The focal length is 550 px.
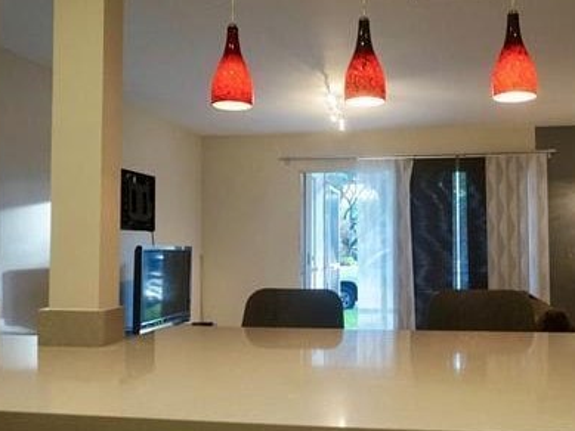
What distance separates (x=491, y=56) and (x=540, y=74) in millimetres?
550

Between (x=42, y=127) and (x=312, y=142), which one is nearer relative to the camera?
(x=42, y=127)

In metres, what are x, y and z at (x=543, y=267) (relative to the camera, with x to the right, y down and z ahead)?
(2.35, 0.48, 4.79)

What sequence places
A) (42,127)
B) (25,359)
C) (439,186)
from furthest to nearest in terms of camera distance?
(439,186) → (42,127) → (25,359)

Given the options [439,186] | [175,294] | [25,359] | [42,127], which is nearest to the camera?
[25,359]

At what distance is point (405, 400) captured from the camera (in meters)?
0.87

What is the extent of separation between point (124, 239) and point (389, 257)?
2376 mm

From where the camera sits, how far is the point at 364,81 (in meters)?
1.39

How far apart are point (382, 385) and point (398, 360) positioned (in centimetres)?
24

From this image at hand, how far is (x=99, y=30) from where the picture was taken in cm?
159

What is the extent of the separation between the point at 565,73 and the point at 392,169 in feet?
6.92

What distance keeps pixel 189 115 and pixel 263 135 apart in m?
0.98

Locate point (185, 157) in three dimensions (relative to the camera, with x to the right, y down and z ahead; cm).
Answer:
(-95, -55, 544)

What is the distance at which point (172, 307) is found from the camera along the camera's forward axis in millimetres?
4289

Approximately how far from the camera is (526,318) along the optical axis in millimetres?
1787

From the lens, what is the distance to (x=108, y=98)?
1.60 meters

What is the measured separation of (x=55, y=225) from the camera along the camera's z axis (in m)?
1.58

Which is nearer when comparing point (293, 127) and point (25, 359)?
point (25, 359)

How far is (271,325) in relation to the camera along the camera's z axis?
1987 mm

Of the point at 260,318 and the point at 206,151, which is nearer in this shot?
the point at 260,318

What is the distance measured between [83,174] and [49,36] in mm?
1853

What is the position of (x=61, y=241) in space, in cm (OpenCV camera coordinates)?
(-60, 7, 157)

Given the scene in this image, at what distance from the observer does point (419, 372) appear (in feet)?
3.54
